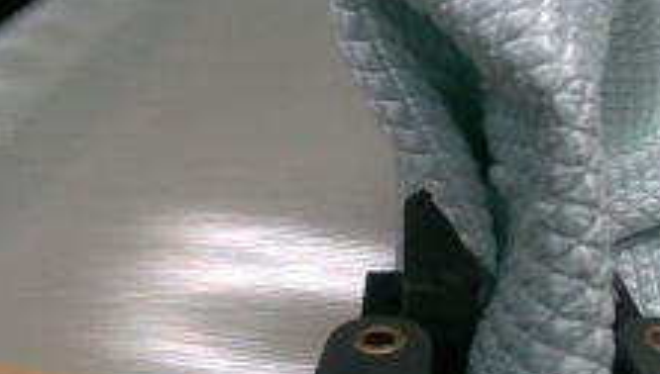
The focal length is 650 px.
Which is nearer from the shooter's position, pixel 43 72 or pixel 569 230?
pixel 569 230

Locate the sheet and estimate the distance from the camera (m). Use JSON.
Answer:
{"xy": [72, 146], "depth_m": 0.499}

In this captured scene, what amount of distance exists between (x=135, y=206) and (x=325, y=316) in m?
0.16

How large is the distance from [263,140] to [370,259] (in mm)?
147

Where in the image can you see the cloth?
[637,117]

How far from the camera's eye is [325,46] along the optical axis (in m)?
0.59

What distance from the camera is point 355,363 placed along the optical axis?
6.9 centimetres

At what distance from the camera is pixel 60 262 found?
40.6 cm

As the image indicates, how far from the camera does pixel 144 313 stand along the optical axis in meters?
0.37

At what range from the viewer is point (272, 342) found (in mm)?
343

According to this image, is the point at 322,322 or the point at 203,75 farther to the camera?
the point at 203,75

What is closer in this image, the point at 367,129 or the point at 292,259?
the point at 292,259

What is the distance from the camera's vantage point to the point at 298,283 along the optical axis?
373mm

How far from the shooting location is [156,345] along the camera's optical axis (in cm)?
35.1

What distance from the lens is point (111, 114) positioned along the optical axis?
528 mm

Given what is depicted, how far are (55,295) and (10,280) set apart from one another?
0.03 metres

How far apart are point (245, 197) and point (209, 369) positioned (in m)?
0.13

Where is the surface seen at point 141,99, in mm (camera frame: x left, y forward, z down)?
(146, 543, -69)

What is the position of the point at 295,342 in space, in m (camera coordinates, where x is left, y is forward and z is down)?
(0.017, 0.341, 0.081)
